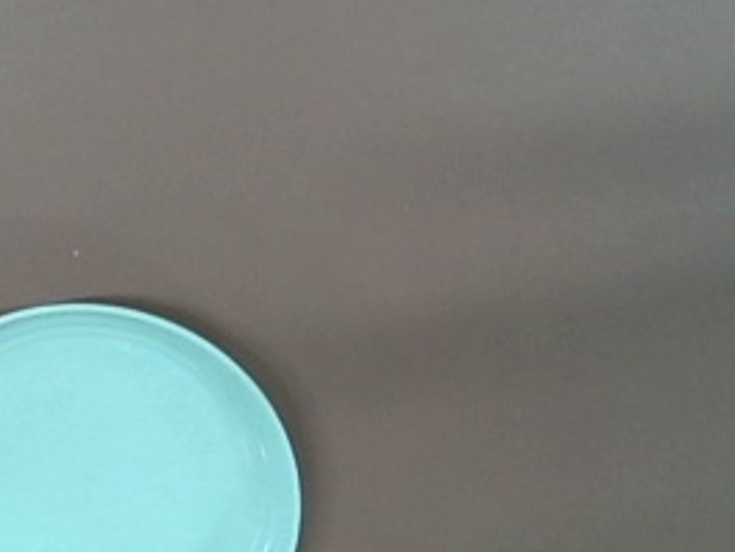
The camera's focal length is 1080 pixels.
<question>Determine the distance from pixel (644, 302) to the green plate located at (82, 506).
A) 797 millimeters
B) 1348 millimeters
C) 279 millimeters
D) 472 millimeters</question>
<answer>C) 279 millimeters</answer>
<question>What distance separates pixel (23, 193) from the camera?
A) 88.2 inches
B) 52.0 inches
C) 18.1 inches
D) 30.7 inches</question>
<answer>C) 18.1 inches</answer>
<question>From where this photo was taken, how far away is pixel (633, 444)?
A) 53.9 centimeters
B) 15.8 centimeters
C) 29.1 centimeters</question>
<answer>A) 53.9 centimeters</answer>
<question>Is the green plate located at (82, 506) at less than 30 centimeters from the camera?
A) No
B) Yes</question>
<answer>A) No</answer>
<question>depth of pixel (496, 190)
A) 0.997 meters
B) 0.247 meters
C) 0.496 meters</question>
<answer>C) 0.496 meters</answer>
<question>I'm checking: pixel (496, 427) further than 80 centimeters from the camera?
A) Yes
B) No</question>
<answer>B) No</answer>
